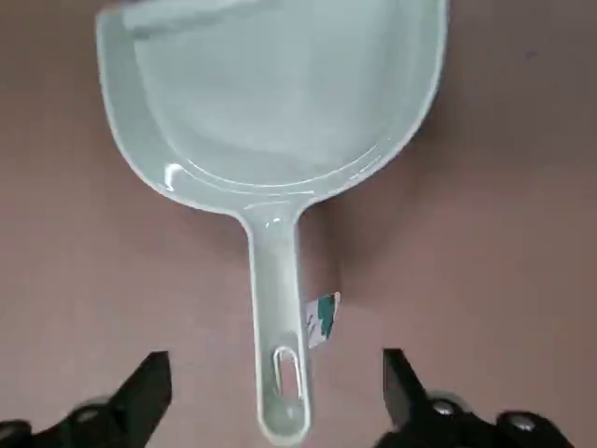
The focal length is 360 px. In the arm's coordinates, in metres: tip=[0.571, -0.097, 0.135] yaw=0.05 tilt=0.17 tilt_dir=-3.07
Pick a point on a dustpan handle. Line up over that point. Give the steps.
Dustpan handle: pixel (278, 317)
Where the gripper would land: (301, 309)
Error right in the image ~ -0.012 m
Error up in the image ~ -0.004 m
Image right, in the arm's axes = (cos(yaw), sin(yaw)) = (cos(0.05), sin(0.05)) = (0.999, 0.050)
Image up, in the arm's axes = (-sin(yaw), cos(yaw)) = (-0.050, 0.999)
Move = error right * image right + error up * image up = -0.012 * (0.999, 0.050) + (-0.004) * (-0.050, 0.999) = (-0.012, -0.005) m
Goal = tip + move = (0.571, -0.097) + (-0.012, -0.005) = (0.559, -0.102) m
Length of the move = sqrt((-0.012)**2 + (-0.005)**2) = 0.013 m
Lined up before the move (within 0.02 m)? 0.013 < 0.02, so yes
